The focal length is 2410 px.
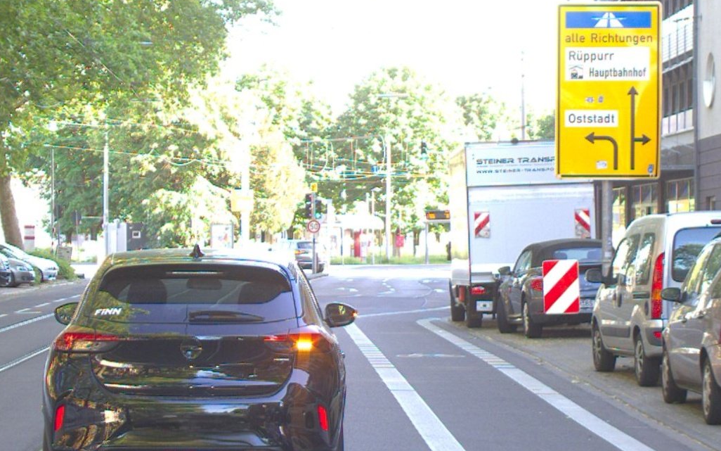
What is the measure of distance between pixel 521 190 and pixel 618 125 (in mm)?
6339

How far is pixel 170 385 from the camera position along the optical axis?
41.6ft

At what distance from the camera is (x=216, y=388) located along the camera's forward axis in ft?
41.4

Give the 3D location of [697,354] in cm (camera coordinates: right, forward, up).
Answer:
(308, 2206, -117)

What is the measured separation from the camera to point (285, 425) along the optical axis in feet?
41.6

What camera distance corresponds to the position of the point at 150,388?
41.5 feet

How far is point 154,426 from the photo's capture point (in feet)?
40.2

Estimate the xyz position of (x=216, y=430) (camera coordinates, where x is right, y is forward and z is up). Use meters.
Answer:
(-0.76, 12.64, -1.07)

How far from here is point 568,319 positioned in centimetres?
3656

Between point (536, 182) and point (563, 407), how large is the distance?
61.8 ft

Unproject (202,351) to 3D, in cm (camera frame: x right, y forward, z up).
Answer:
(-83, 1267, -66)

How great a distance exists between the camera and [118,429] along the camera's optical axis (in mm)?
12664

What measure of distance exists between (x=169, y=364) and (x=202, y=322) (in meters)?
0.28

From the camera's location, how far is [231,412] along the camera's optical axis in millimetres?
12640

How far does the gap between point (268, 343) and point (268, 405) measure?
0.33 metres

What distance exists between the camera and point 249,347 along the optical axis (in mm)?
12681
